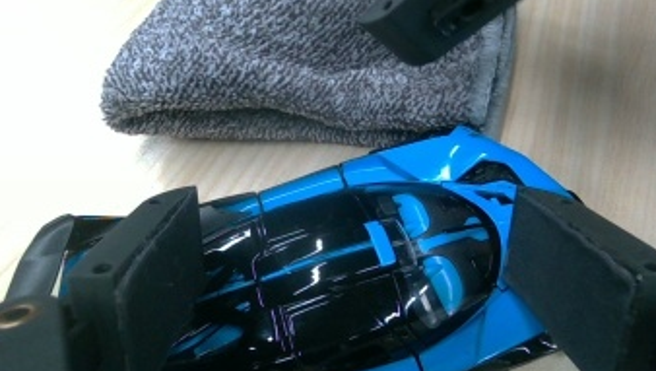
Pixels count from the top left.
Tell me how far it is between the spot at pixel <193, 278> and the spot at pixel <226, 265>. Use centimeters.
roughly 1.6 cm

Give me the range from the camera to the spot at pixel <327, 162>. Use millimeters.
Around 153 mm.

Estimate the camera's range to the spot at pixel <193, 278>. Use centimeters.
It's about 8.3 cm away.

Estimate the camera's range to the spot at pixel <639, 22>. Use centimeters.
Roughly 18.3 cm from the viewpoint.

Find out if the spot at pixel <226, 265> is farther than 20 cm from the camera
No

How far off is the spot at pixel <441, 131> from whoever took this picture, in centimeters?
I'd estimate 12.8 cm.

